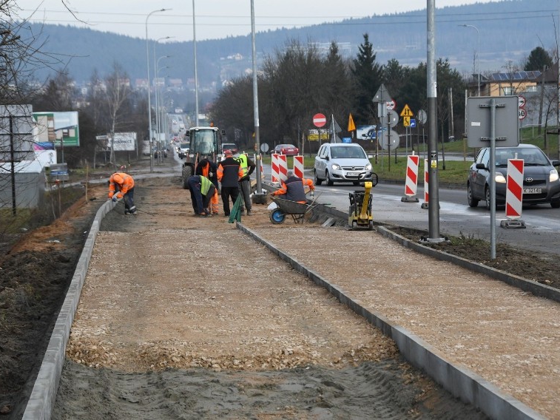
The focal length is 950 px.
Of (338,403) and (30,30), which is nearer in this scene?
(338,403)

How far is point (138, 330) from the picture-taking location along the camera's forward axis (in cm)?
932

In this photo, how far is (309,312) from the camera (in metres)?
10.0

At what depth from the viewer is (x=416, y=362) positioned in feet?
24.7

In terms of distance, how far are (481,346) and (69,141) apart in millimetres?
74293

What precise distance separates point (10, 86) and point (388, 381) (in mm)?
8172

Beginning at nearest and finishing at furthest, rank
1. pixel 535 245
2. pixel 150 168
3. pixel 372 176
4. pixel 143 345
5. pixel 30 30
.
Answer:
pixel 143 345 → pixel 30 30 → pixel 535 245 → pixel 372 176 → pixel 150 168

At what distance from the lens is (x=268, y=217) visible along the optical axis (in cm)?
2550

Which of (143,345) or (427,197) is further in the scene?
(427,197)

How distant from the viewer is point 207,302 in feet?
35.4

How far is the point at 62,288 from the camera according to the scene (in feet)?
45.4

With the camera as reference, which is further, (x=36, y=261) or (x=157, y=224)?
(x=157, y=224)

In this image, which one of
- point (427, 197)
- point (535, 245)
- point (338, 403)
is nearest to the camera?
point (338, 403)

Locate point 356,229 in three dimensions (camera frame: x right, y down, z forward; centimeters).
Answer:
(155, 40, 1927)

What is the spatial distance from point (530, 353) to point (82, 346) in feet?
12.9

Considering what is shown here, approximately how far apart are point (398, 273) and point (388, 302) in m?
2.54

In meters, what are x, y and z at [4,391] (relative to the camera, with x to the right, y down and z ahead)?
(-2.33, 1.53, 8.03)

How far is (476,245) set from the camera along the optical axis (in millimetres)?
15232

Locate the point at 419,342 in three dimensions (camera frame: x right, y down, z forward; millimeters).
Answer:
(1120, 1064, 7593)

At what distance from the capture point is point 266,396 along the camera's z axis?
23.3 feet

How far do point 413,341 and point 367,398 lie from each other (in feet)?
2.51

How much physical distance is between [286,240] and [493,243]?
189 inches

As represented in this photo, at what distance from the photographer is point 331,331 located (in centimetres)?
904
